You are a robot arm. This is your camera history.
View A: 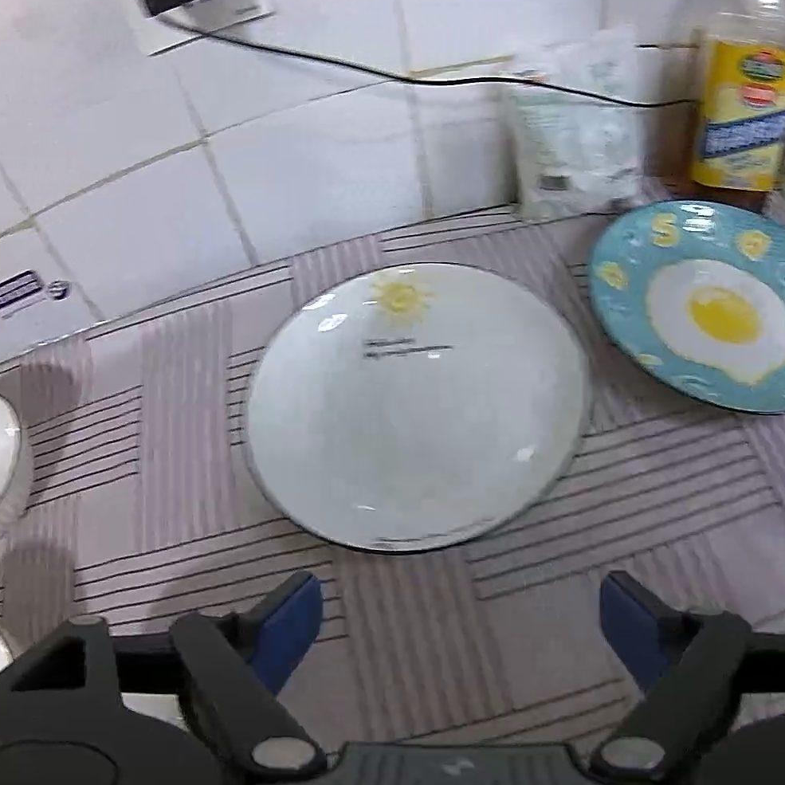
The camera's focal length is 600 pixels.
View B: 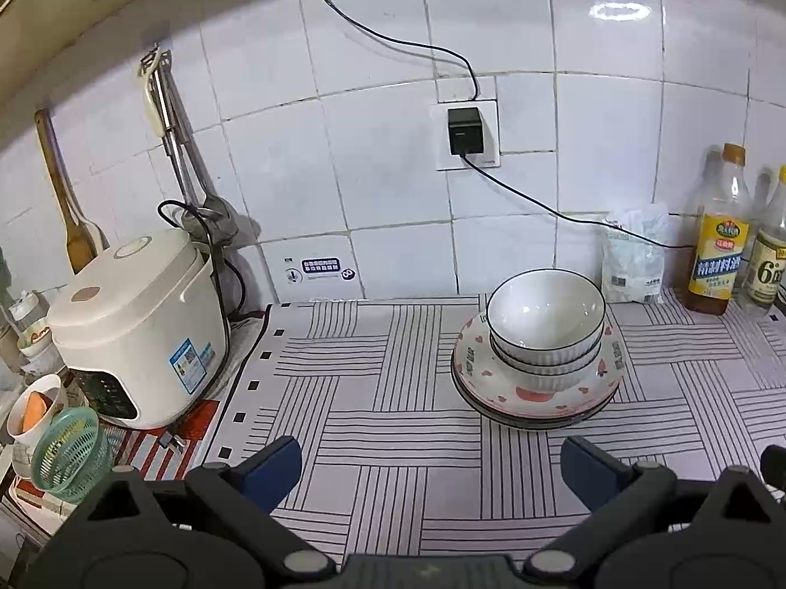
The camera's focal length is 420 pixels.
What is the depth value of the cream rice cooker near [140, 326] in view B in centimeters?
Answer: 40.1 cm.
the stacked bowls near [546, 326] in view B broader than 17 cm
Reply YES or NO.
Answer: NO
